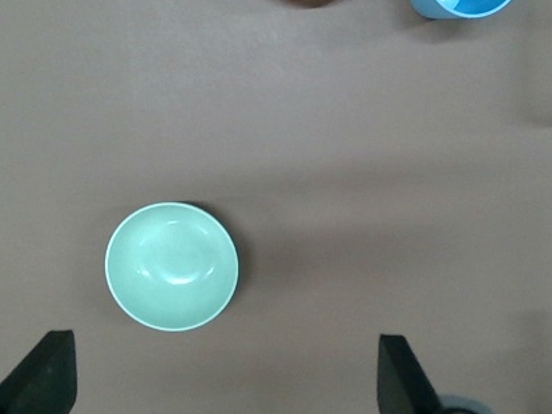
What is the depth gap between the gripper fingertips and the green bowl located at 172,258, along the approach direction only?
~39.5 centimeters.
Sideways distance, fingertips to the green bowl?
Left: 8.8 centimeters.
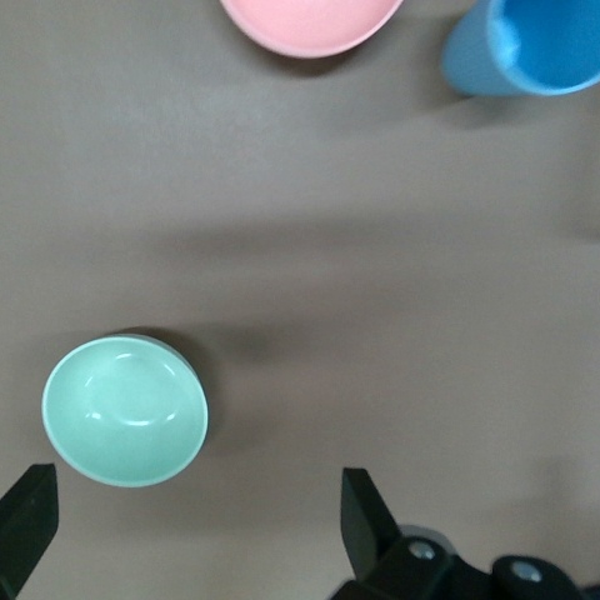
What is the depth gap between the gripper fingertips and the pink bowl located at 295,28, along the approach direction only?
~21.0 centimeters.
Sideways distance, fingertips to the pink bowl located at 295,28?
Right: 5.6 centimeters.
